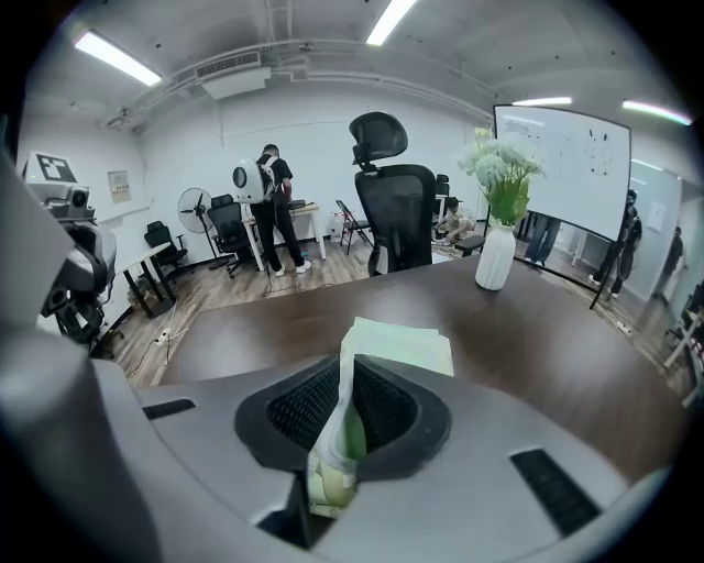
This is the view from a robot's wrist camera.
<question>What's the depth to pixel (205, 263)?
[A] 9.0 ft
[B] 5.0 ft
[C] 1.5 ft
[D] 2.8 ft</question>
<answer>A</answer>
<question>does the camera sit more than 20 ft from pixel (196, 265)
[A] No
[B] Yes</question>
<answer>A</answer>
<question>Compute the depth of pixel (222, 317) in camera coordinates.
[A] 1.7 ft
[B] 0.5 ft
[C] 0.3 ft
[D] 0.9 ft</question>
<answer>D</answer>
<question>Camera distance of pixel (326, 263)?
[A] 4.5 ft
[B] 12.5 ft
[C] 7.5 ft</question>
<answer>C</answer>
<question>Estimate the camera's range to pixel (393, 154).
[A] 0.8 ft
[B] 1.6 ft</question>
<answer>B</answer>
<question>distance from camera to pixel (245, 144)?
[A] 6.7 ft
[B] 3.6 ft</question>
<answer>A</answer>
